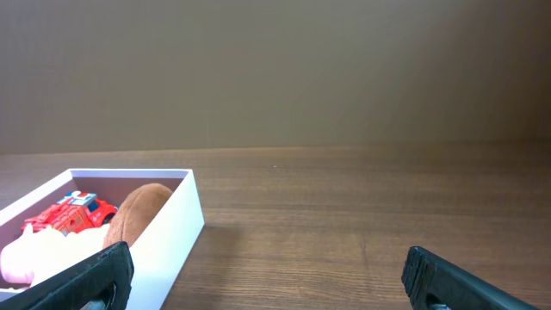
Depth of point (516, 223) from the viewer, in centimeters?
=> ~36.1 cm.
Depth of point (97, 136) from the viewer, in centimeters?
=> ~66.4 cm.
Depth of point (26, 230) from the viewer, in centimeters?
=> ~30.7 cm.
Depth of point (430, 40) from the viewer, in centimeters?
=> ~50.7 cm.
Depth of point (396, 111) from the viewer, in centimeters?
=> ~57.3 cm.
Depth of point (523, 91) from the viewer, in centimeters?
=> ~53.3 cm.
